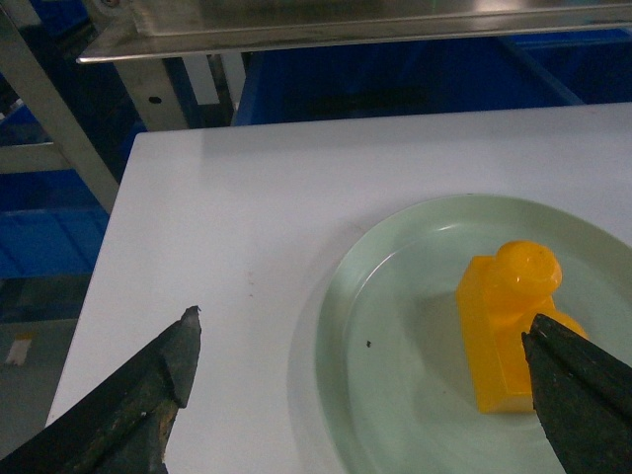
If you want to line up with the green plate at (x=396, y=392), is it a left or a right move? Right, I think.
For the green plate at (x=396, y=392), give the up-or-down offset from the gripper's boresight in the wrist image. 8.4 cm down in the wrist view.
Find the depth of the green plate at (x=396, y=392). I'd estimate 18.6 cm.
